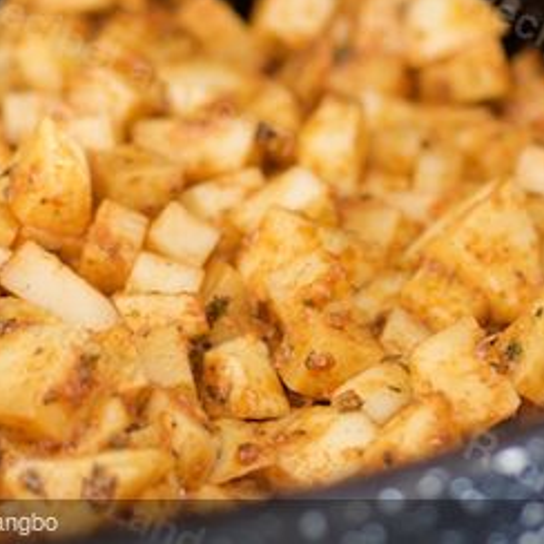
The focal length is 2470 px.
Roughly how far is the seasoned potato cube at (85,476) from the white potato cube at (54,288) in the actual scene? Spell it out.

sixty-six millimetres

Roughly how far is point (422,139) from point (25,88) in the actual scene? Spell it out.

eighty-three millimetres

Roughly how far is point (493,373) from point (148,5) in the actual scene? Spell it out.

one hundred sixty-three millimetres

